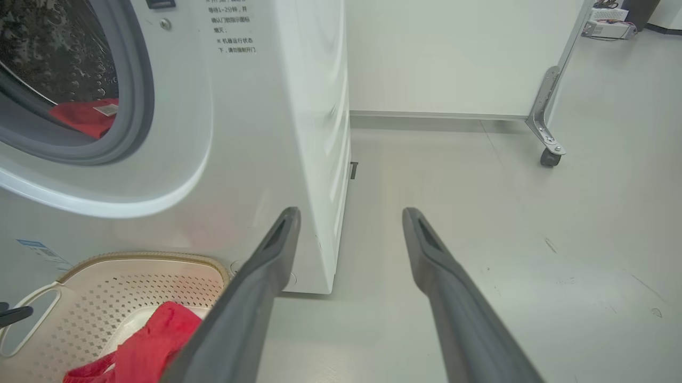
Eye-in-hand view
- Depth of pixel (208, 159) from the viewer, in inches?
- ~10.0 in.
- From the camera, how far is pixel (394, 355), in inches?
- ~15.1 in.
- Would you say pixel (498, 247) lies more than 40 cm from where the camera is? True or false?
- True.
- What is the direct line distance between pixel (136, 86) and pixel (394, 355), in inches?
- ~17.7 in.
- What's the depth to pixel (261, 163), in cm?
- ~25.1 cm.
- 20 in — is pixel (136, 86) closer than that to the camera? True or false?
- True.
